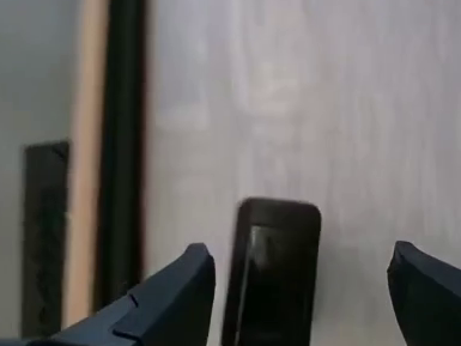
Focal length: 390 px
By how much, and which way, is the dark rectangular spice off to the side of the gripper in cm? Left by 0.7cm.
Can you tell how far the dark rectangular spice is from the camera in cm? 13.6cm.
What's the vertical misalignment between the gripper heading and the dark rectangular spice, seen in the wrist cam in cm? Down by 1.9cm.
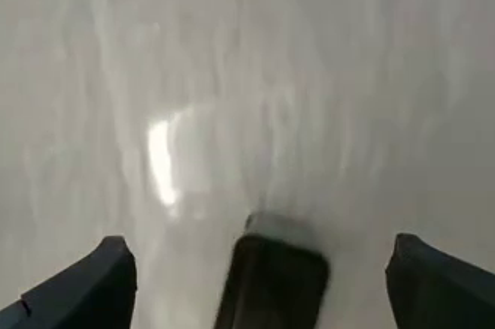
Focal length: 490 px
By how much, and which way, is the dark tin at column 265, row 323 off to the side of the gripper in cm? Right by 1.1cm.
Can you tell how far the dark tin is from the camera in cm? 20.1cm.
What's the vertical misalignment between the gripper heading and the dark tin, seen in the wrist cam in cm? Down by 7.0cm.
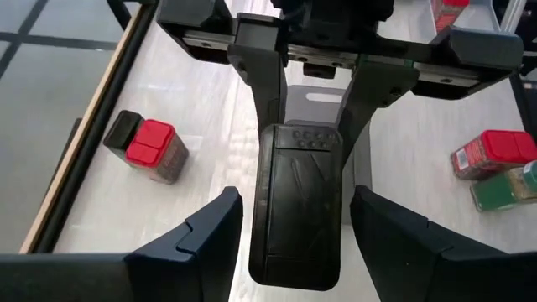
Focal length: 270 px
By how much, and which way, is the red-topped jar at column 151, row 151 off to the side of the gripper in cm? Left by 16.7cm.
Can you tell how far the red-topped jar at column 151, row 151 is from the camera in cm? 35.4cm.
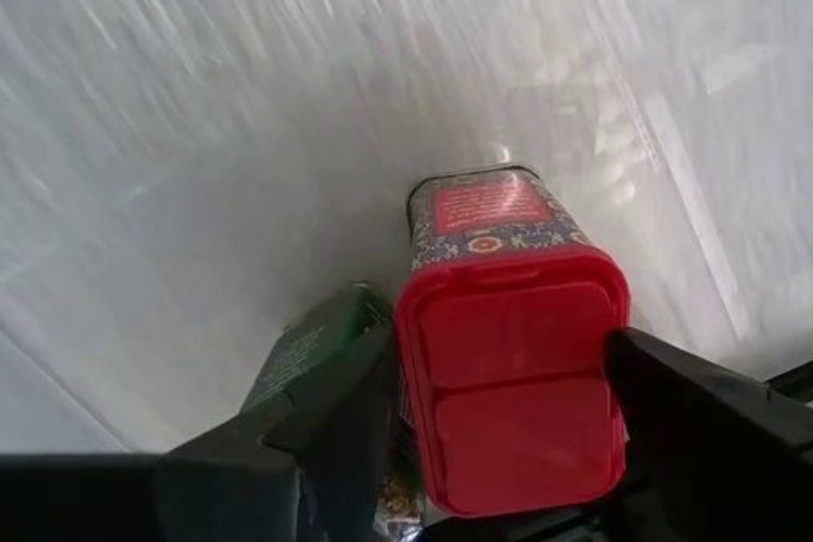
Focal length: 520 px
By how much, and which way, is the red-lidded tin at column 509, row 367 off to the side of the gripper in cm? Left by 0.1cm.
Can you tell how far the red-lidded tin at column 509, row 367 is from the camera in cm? 10.3cm.
